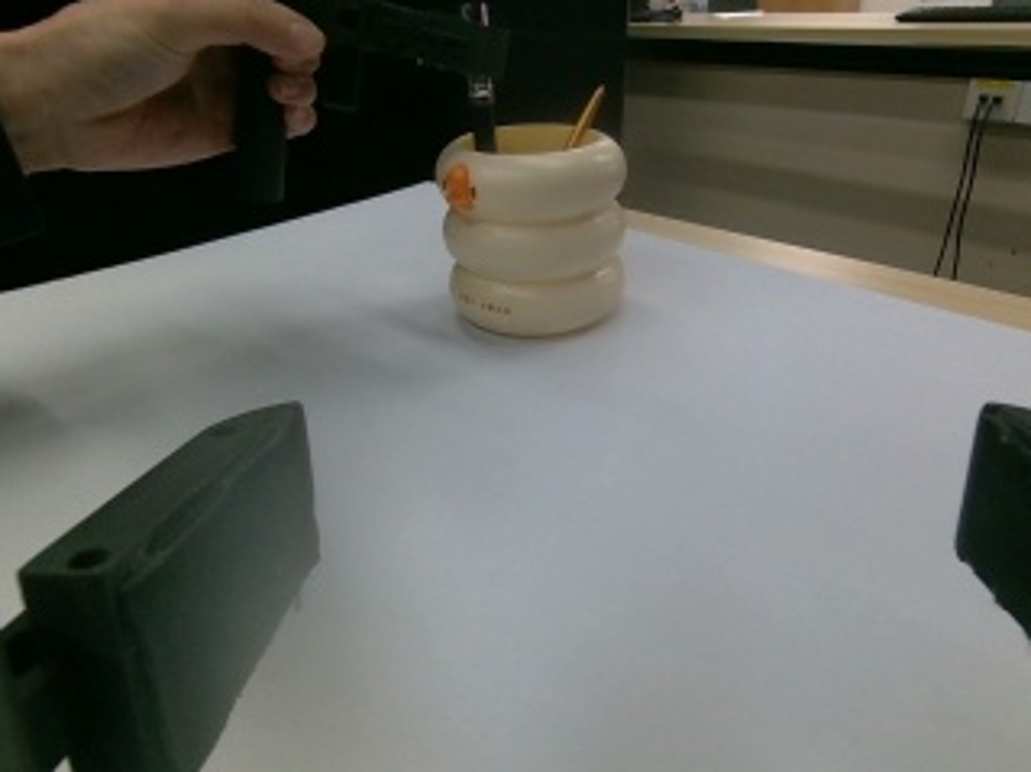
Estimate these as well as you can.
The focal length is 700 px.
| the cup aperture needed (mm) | 95 |
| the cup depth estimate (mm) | 353 |
